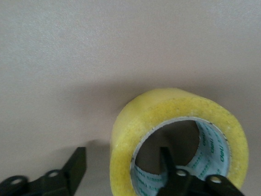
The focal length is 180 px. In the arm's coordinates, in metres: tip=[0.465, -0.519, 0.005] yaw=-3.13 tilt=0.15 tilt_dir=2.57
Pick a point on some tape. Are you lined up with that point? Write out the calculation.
Tape: pixel (178, 105)
Going straight down, the gripper lands at: (122, 155)
Offset right in the picture ≈ 0.039 m
Offset up in the picture ≈ 0.056 m
Picture right, in the arm's axes = (cos(yaw), sin(yaw)) = (cos(-3.13), sin(-3.13)) = (-1.000, -0.012)
Picture up, in the arm's axes = (-sin(yaw), cos(yaw)) = (0.012, -1.000)
Move = offset right · picture right + offset up · picture up = 0.039 · (-1.000, -0.012) + 0.056 · (0.012, -1.000) = (-0.038, -0.056) m
New position = tip + move = (0.465, -0.519) + (-0.038, -0.056) = (0.427, -0.575) m
Length of the move = √((-0.038)² + (-0.056)²) = 0.068 m
Lined up (within 0.02 m)? 0.068 ≥ 0.02, so no
